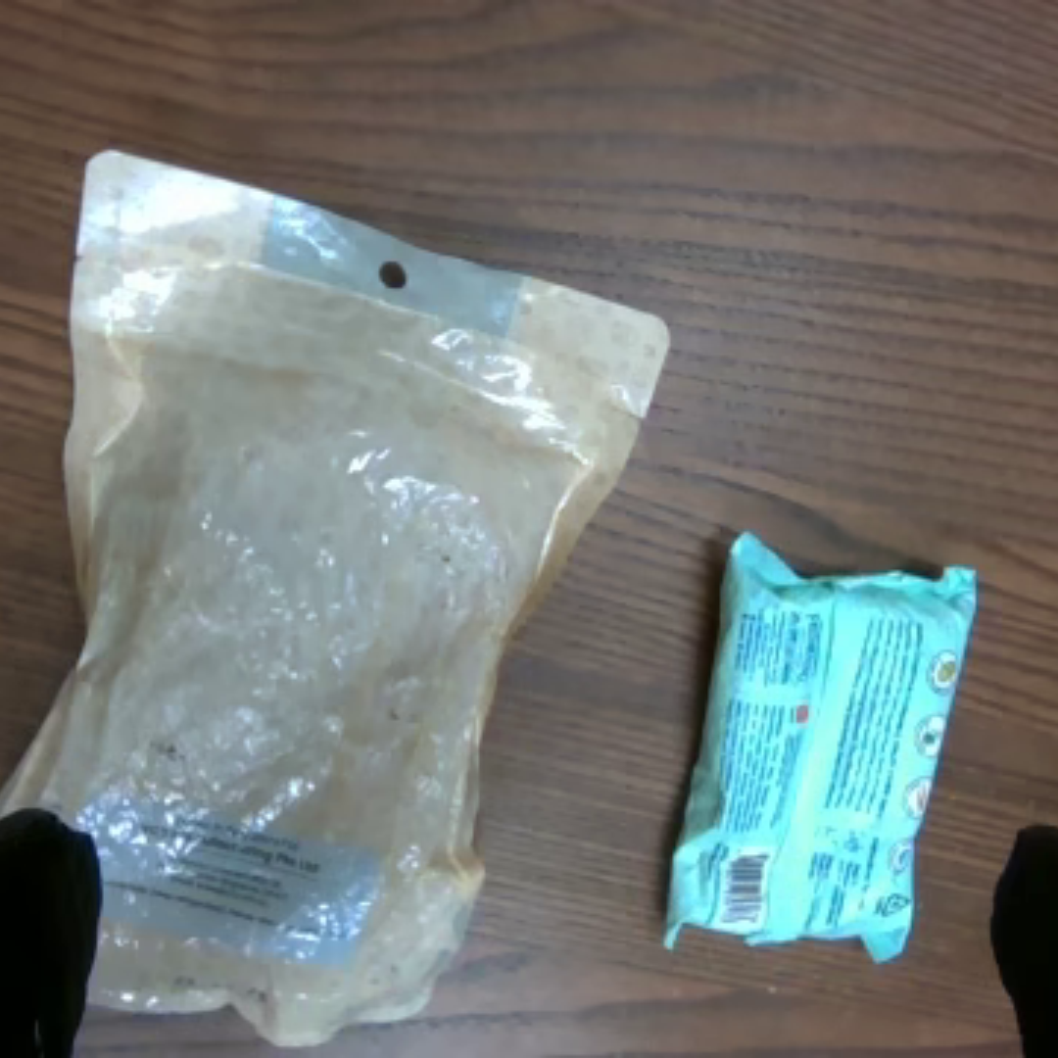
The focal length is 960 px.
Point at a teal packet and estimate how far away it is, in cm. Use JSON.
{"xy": [841, 645], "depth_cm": 27.5}
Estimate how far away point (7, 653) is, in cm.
27.3
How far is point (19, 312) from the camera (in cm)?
26.6
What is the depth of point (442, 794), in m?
0.26
